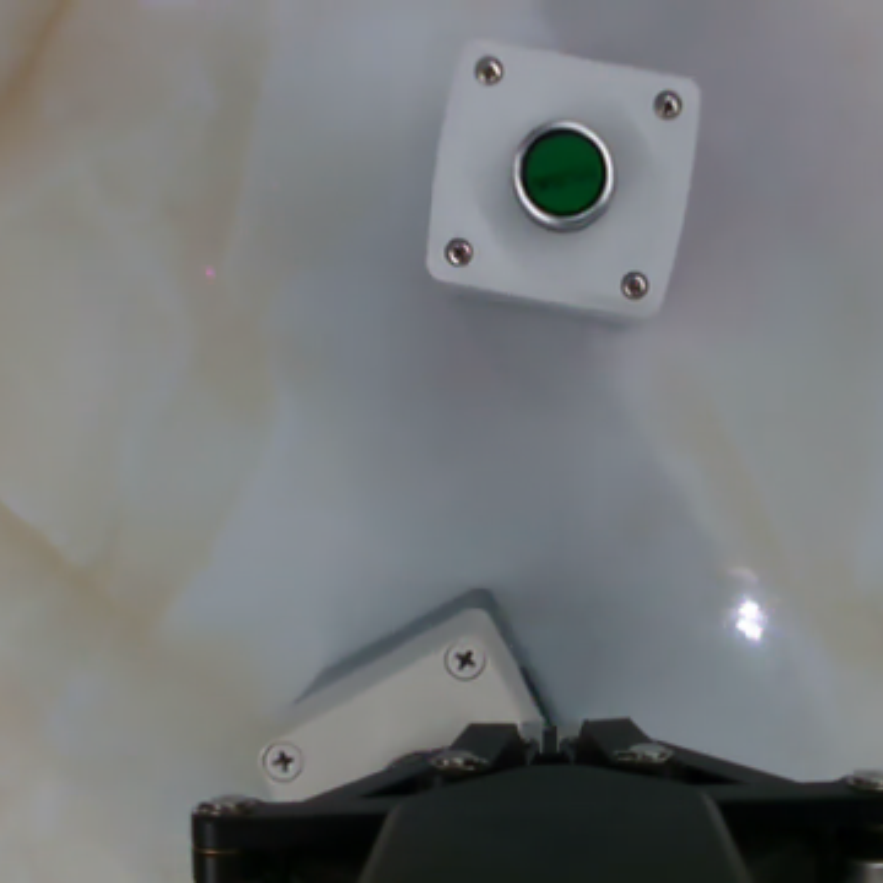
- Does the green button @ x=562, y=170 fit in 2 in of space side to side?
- yes
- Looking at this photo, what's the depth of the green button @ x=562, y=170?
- around 313 mm
